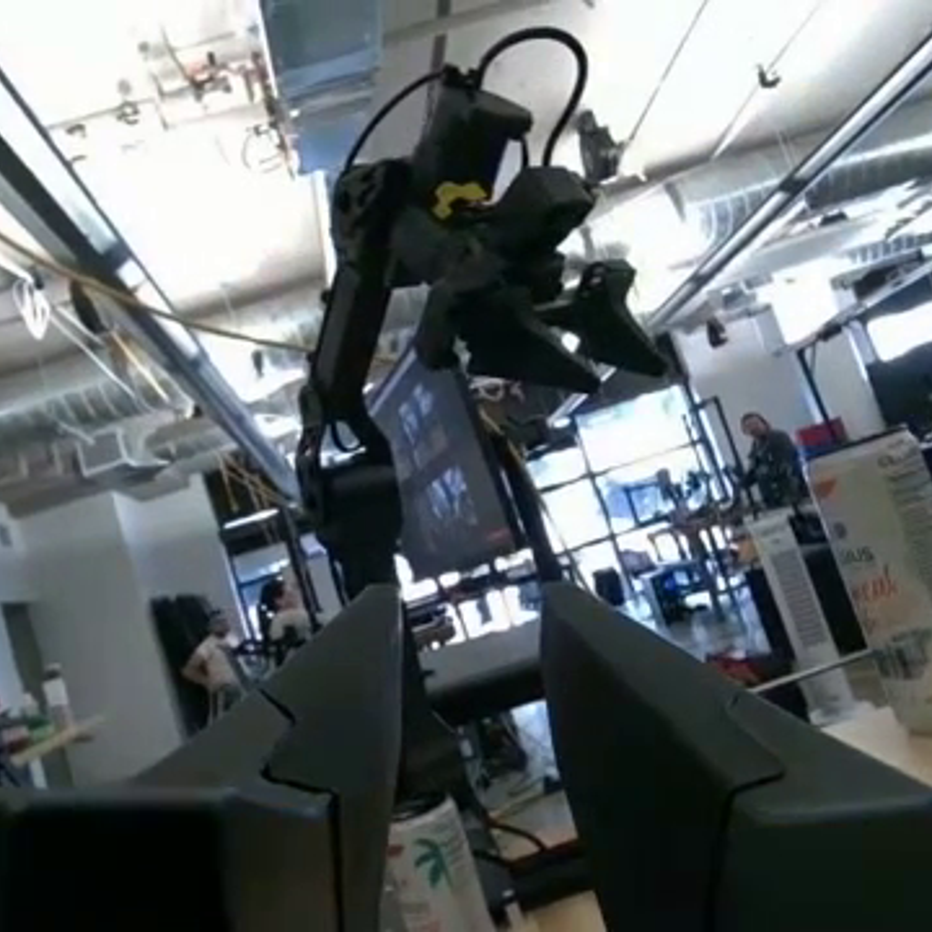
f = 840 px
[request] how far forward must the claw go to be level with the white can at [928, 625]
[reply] Estimated 11 inches.
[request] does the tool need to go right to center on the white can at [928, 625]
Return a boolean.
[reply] true
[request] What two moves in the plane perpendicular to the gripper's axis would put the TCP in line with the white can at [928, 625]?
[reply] Move the gripper 10 inches to the right and 7 inches down.
